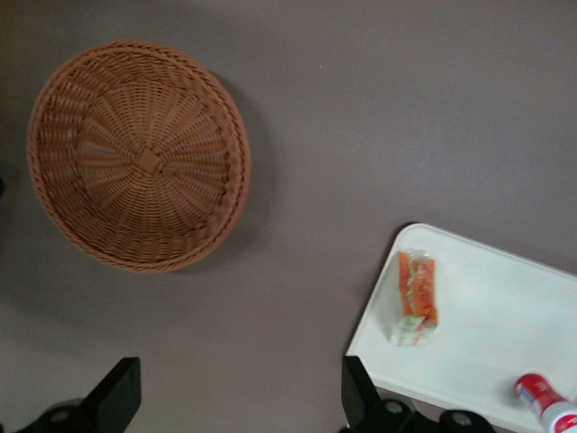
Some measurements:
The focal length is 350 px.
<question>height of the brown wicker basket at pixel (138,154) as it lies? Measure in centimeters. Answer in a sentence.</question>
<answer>The brown wicker basket at pixel (138,154) rises 6.1 cm from the table.</answer>
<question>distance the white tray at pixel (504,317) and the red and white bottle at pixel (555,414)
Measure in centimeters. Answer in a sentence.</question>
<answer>The direct distance between the white tray at pixel (504,317) and the red and white bottle at pixel (555,414) works out to 13.1 cm.</answer>
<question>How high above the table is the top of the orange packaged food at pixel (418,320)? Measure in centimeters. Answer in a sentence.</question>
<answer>The top of the orange packaged food at pixel (418,320) is 4.9 cm above the table.</answer>
